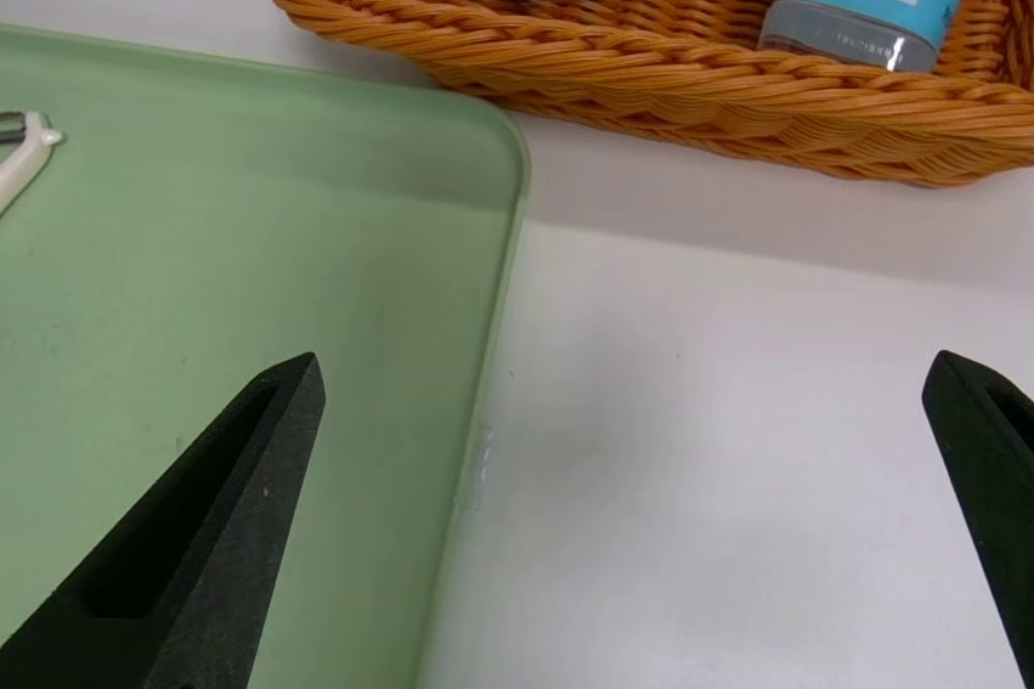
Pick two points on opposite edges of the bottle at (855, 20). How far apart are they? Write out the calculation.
Physical size ≈ 5.7 cm
Edge pixels: (764, 20), (950, 20)
Size in pixels = 950 - 764 = 186 px
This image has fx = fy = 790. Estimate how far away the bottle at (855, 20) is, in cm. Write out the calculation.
Distance from the camera = focal length * physical size / size in pixels = 790 * 5.7 / 186 = 24.2 cm
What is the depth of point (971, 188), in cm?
31.1
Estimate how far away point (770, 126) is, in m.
0.282
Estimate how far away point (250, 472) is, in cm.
9.1
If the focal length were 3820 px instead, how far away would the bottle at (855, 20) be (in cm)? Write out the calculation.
Distance from the camera = focal length * physical size / size in pixels = 3820 * 5.7 / 186 = 117.1 cm
